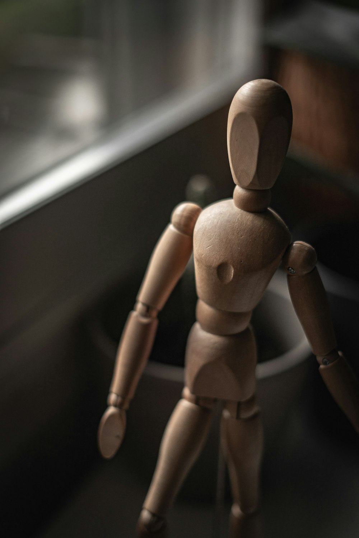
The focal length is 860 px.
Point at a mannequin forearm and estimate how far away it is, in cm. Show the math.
Position in the image: (132, 355)
Edges: (117, 406), (143, 306)
Size in the image = √((143 − 117)² + (406 − 306)²) = 103 px
Physical size ≈ 5.3 cm
Depth = focal length × physical size ÷ size in the image = 860 × 5.3 ÷ 103 = 44.3 cm
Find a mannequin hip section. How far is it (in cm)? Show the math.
Position in the image: (221, 364)
Edges: (186, 346), (255, 382)
Size in the image = √((255 − 186)² + (382 − 346)²) = 78 px
Physical size ≈ 3.9 cm
Depth = focal length × physical size ÷ size in the image = 860 × 3.9 ÷ 78 = 43.0 cm
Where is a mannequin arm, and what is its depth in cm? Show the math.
Position in the image: (146, 321)
Edges: (103, 454), (186, 203)
Size in the image = √((186 − 103)² + (454 − 203)²) = 264 px
Physical size ≈ 13.5 cm
Depth = focal length × physical size ÷ size in the image = 860 × 13.5 ÷ 264 = 44.0 cm
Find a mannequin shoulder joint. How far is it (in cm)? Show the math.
Position in the image: (299, 259)
Edges: (289, 274), (308, 244)
Size in the image = √((308 − 289)² + (274 − 244)²) = 36 px
Physical size ≈ 1.7 cm
Depth = focal length × physical size ÷ size in the image = 860 × 1.7 ÷ 36 = 40.6 cm
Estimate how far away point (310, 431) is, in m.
0.583
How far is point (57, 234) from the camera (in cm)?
59.4
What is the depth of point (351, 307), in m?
0.599
